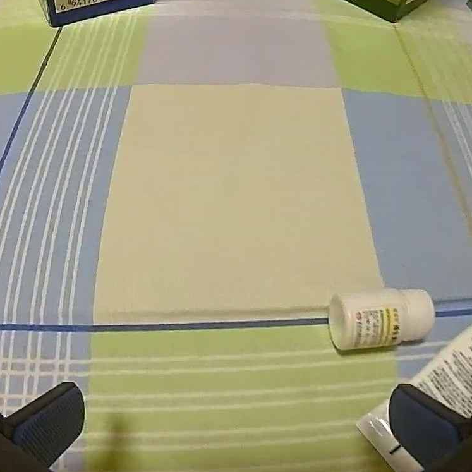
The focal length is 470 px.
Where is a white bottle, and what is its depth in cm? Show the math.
Location: (388, 316)
Endpoints: (378, 290), (385, 346)
Size in the image = sqrt((385 - 378)**2 + (346 - 290)**2) = 56 px
True size ~ 2.7 cm
Distance from the camera = focal length * true size / size in the image = 470 * 2.7 / 56 = 22.7 cm
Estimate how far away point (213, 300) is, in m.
0.230
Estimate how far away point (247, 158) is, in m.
0.276
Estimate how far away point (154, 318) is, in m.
0.222
